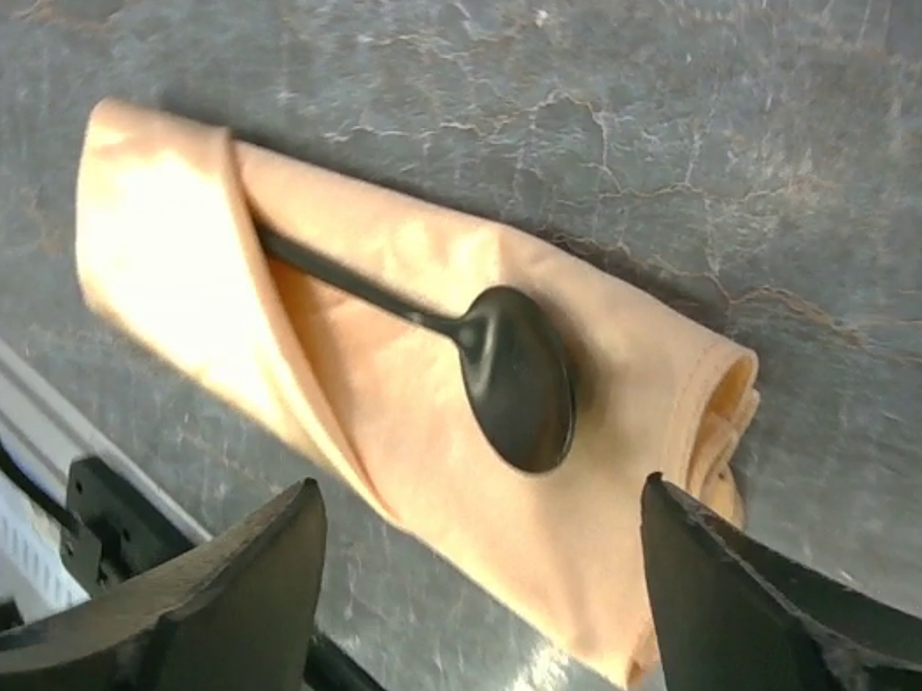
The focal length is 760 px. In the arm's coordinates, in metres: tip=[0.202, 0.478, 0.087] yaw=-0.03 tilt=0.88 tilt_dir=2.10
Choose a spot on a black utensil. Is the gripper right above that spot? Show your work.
Black utensil: at (521, 384)
Where the gripper would land: (594, 449)
Error right in the picture ~ -0.017 m
Error up in the picture ~ 0.015 m
Picture right, in the arm's axes = (cos(yaw), sin(yaw)) = (cos(-0.03), sin(-0.03)) = (1.000, -0.030)
Picture up, in the arm's axes = (-sin(yaw), cos(yaw)) = (0.030, 1.000)
Move = error right * picture right + error up * picture up = -0.017 * (1.000, -0.030) + 0.015 * (0.030, 1.000) = (-0.017, 0.016) m
Goal = tip + move = (0.202, 0.478) + (-0.017, 0.016) = (0.185, 0.494) m
Length of the move = sqrt((-0.017)**2 + 0.016**2) = 0.023 m
Lined up (within 0.02 m)? 0.023 >= 0.02, so no
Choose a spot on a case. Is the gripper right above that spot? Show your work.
Case: at (367, 365)
Where the gripper would land: (594, 449)
Error right in the picture ~ -0.081 m
Error up in the picture ~ 0.016 m
Picture right, in the arm's axes = (cos(yaw), sin(yaw)) = (cos(-0.03), sin(-0.03)) = (1.000, -0.030)
Picture up, in the arm's axes = (-sin(yaw), cos(yaw)) = (0.030, 1.000)
Move = error right * picture right + error up * picture up = -0.081 * (1.000, -0.030) + 0.016 * (0.030, 1.000) = (-0.081, 0.018) m
Goal = tip + move = (0.202, 0.478) + (-0.081, 0.018) = (0.121, 0.496) m
Length of the move = sqrt((-0.081)**2 + 0.018**2) = 0.083 m
Lined up (within 0.02 m)? 0.083 >= 0.02, so no
